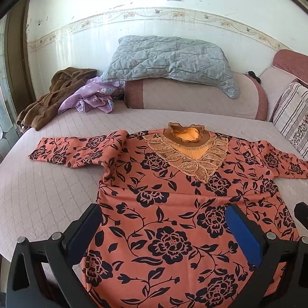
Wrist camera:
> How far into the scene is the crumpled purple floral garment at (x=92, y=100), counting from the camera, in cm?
57.2 centimetres
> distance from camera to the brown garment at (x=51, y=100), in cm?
57.7 centimetres
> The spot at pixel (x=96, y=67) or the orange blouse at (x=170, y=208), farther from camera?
The spot at pixel (x=96, y=67)
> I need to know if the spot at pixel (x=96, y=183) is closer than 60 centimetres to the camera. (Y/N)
Y
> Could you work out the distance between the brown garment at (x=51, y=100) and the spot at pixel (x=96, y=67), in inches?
16.1 inches
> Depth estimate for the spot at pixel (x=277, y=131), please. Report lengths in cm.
58.6 centimetres
